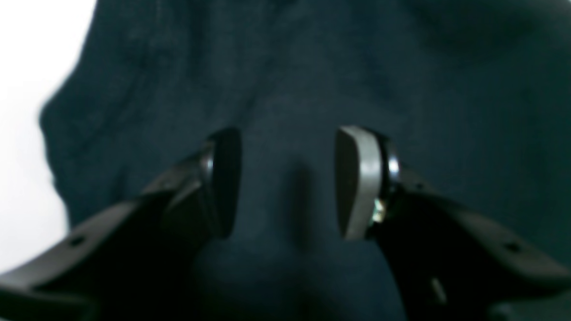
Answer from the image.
how much farther pixel <446, 7> is than pixel <179, 226> (cm): 10.4
depth at pixel <7, 17> (cm): 13.2
measured depth of pixel <21, 238> (cm): 14.1
measured distance pixel <338, 14> to pixel <179, 226> (cm): 16.4
measured distance pixel <565, 31> to pixel <21, 238> (cm): 39.9
